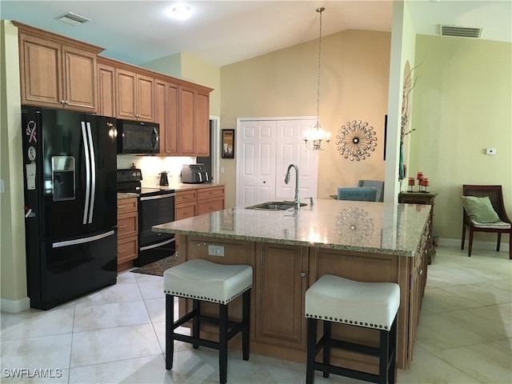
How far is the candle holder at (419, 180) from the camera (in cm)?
599.2
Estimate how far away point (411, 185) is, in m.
6.000
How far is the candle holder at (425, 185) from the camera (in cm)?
592.6
